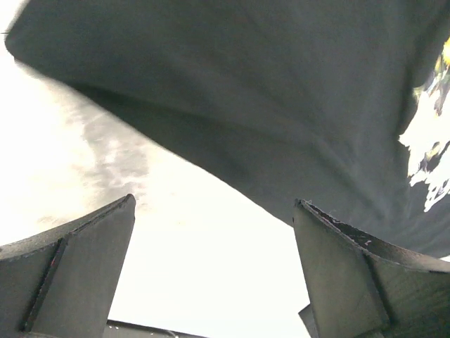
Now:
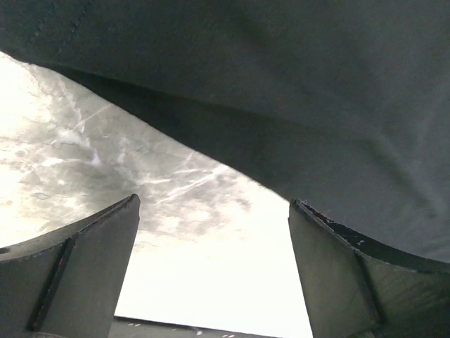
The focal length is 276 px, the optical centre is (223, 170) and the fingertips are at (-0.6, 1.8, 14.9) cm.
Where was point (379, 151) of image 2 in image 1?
[323, 155]
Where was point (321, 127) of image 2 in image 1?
[273, 134]
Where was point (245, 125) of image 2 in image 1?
[214, 133]
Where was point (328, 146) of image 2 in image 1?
[281, 151]
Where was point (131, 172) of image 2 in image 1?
[119, 171]
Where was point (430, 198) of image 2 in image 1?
[374, 200]
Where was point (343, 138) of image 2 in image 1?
[292, 144]
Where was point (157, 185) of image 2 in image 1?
[140, 183]
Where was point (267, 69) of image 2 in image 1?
[227, 86]
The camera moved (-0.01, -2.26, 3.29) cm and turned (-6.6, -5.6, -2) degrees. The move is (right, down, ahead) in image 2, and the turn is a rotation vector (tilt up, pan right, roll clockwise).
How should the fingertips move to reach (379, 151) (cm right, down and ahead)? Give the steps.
Same point in image 1: (323, 155)
Lens distortion: small
Corrected for the turn = (323, 155) rotated by (6.6, 5.6, 2) degrees = (357, 126)
Disparity in y = 126 - 151 = -25 px
Pixels from centre = 126 - 170 = -44 px
Depth = (focal length * move down - pixels from centre * move ahead) / disparity = (276 * (-2.26) - (-44) * 3.29) / (-25) = (-623.76 - (-144.76)) / (-25) = -479 / (-25) = 19.2 cm
Right of the camera = (x - centre x) * depth / focal length = (379 - 223) * 19.2 / 276 = 10.9 cm
Down from the camera = (y - centre y) * depth / focal length = (151 - 170) * 19.2 / 276 = -1.3 cm
From the fingertips = (right, down, depth) - fingertips = (10.9, -1.3, 19.2) - (-0.6, 1.8, 14.9) = (11.5, -3.1, 4.3) cm
Between the fingers? no
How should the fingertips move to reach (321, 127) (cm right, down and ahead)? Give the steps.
Same point in image 1: (273, 134)
Lens distortion: small
Corrected for the turn = (273, 134) rotated by (6.6, 5.6, 2) degrees = (305, 102)
Disparity in y = 102 - 127 = -25 px
Pixels from centre = 102 - 170 = -68 px
Depth = (focal length * move down - pixels from centre * move ahead) / disparity = (276 * (-2.26) - (-68) * 3.29) / (-25) = (-623.76 - (-223.72)) / (-25) = -400.04 / (-25) = 16.0 cm
Right of the camera = (x - centre x) * depth / focal length = (321 - 223) * 16.0 / 276 = 5.7 cm
Down from the camera = (y - centre y) * depth / focal length = (127 - 170) * 16.0 / 276 = -2.5 cm
From the fingertips = (right, down, depth) - fingertips = (5.7, -2.5, 16.0) - (-0.6, 1.8, 14.9) = (6.3, -4.3, 1.1) cm
Between the fingers? no
